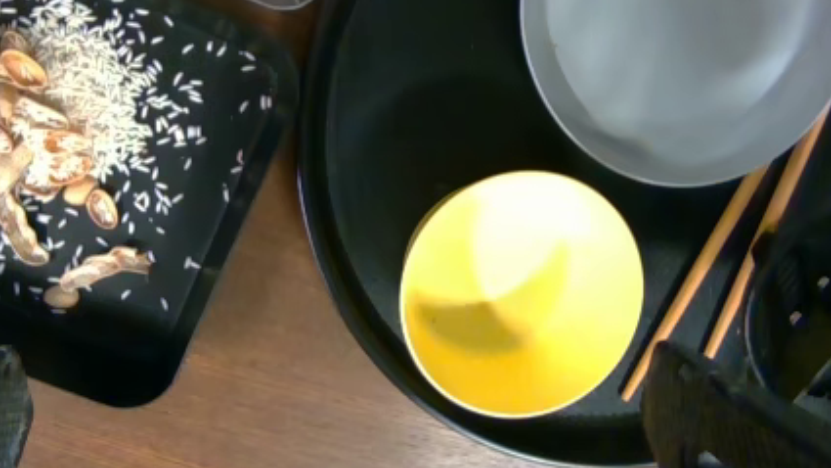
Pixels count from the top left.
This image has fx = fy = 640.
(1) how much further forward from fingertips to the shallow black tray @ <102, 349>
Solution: 17.6cm.
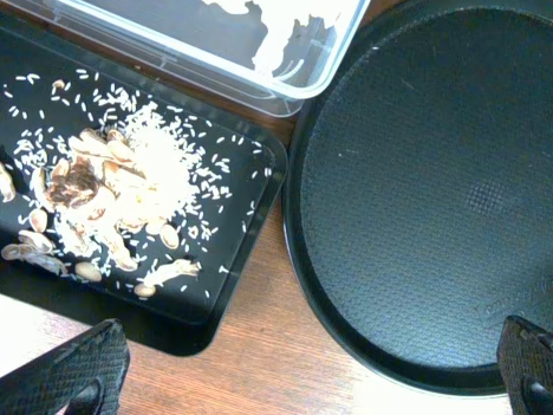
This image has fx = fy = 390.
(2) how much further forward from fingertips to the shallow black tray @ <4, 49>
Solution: 24.0cm.
